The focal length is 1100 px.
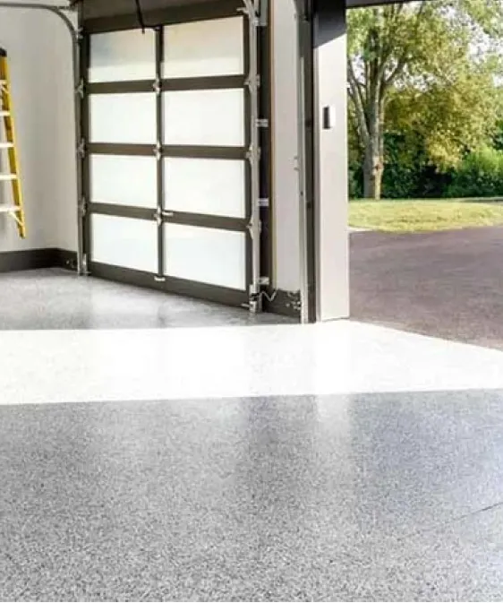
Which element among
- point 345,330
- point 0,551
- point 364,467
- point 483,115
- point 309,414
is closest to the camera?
point 0,551

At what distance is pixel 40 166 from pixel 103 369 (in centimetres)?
433

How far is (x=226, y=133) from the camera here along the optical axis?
7.93m

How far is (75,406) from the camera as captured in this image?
5.19 meters

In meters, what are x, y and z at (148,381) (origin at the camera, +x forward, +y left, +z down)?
(5.70, 0.53, 0.41)

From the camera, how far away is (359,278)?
9.59m

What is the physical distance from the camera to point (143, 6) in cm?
849

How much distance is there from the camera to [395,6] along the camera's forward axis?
14.9 metres

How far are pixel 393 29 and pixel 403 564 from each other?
1274 centimetres

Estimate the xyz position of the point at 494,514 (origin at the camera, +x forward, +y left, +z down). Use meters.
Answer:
(3.68, -0.81, 0.71)

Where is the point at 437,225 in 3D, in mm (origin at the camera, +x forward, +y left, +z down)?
(14227, -2393, -980)

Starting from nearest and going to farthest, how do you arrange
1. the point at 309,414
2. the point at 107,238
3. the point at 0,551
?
the point at 0,551, the point at 309,414, the point at 107,238

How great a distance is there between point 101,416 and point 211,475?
1.03 meters

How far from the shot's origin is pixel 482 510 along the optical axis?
3725mm

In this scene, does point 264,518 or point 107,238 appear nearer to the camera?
point 264,518

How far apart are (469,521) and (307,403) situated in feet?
5.56

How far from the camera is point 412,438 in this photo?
15.2 feet

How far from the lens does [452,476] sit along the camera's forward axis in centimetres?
410

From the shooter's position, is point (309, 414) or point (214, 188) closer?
point (309, 414)

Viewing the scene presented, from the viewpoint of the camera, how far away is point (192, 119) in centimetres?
827

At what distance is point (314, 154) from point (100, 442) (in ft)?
10.3

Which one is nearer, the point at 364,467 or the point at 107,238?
the point at 364,467

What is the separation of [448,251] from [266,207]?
4444mm
